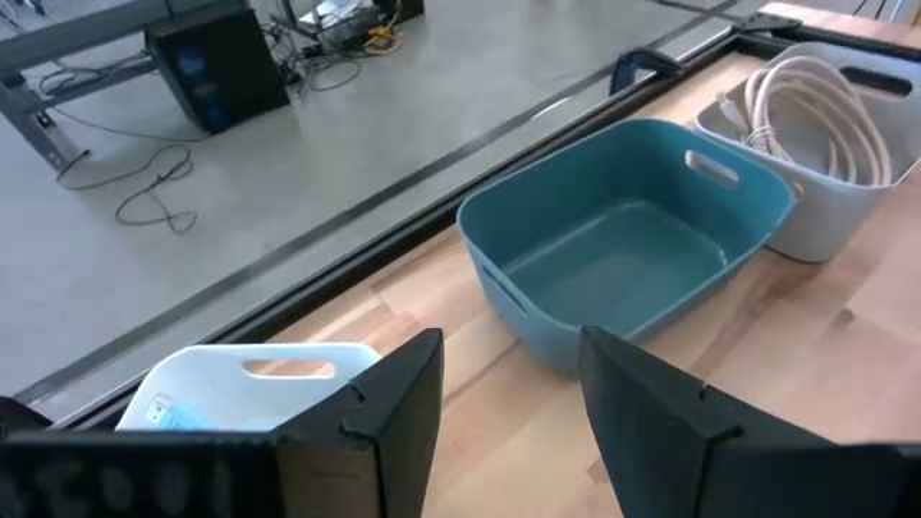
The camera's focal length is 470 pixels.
### Tell me whether the bin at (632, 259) is left or right of the end effector. Tell me briefly.
Right, I think.

### Forward gap along the gripper's pointing direction between gripper tips and the bin? Tell me briefly.
The bin is 26.1 cm ahead.

